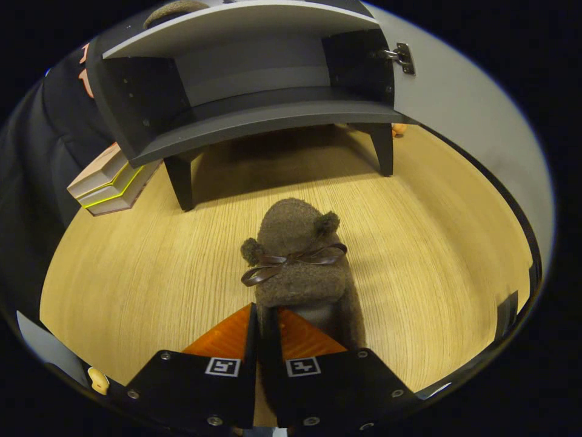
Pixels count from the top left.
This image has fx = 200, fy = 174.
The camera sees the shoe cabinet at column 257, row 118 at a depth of 180 mm.
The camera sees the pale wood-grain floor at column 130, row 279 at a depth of 189 mm.
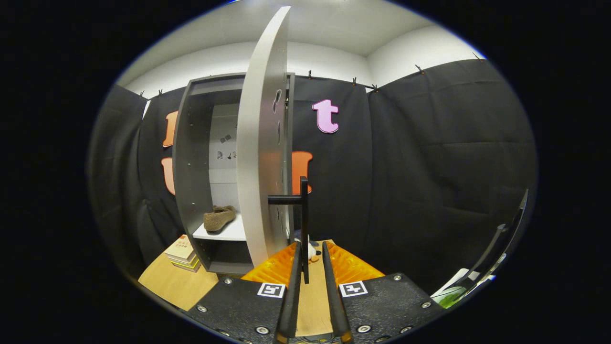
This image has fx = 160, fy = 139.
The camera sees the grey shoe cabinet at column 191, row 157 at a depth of 403 mm.
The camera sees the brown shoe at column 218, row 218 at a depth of 428 mm.
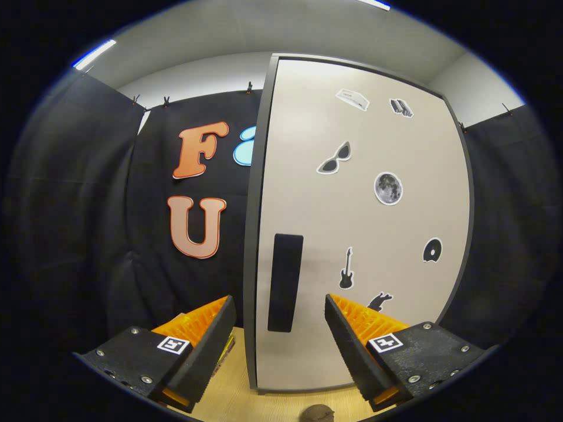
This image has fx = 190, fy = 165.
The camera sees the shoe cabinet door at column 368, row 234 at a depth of 218 mm.
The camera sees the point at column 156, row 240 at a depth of 819 mm.
